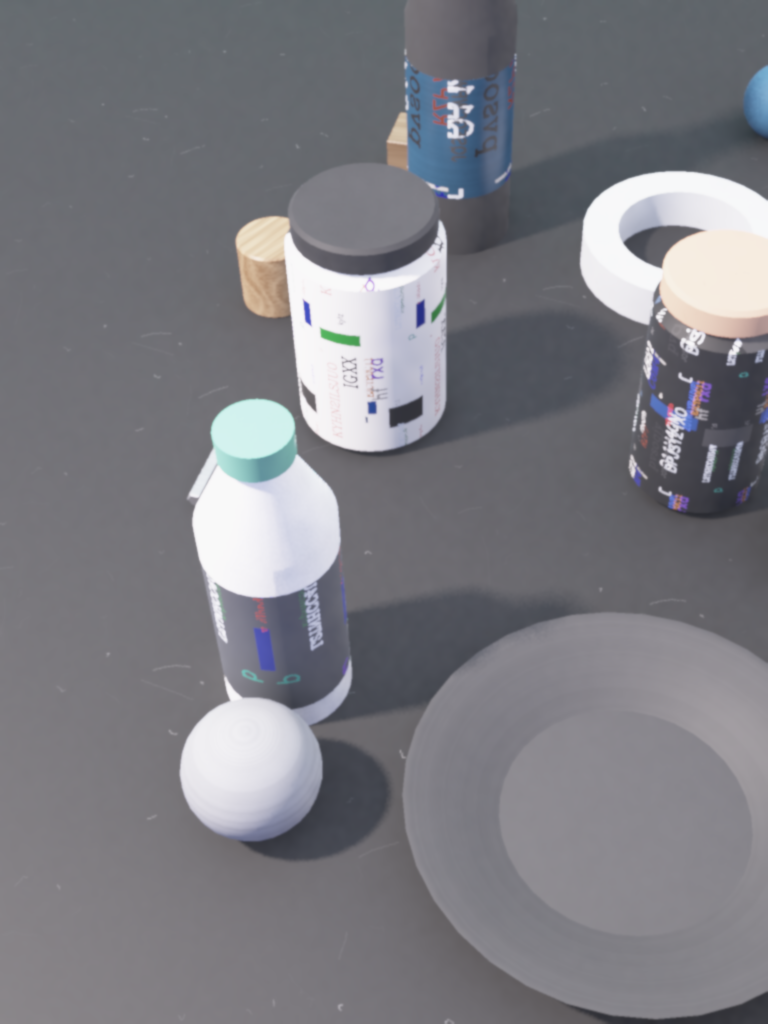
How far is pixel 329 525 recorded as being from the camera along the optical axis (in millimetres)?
528

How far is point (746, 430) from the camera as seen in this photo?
627 millimetres

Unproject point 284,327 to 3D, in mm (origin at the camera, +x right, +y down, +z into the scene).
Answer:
(-56, -104, 776)

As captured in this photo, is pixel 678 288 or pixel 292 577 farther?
pixel 678 288

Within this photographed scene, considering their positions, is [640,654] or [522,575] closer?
[640,654]

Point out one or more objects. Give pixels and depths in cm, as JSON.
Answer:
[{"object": "cylinder", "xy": [265, 266], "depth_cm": 75.3}, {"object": "bottle", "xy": [273, 565], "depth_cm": 51.8}]

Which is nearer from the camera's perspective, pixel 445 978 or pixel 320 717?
pixel 445 978

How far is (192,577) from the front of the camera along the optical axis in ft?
2.160

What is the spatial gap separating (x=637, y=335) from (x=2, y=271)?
373 mm

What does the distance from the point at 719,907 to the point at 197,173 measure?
1.839 ft

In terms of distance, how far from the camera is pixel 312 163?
880 mm

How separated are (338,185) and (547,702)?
0.257 metres

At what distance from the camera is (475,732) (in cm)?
58.1

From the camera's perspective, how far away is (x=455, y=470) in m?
0.699

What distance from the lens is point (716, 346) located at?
23.24 inches

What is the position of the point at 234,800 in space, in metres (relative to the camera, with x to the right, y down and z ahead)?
(-0.057, 0.111, 0.528)

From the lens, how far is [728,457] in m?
0.638

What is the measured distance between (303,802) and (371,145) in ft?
1.629
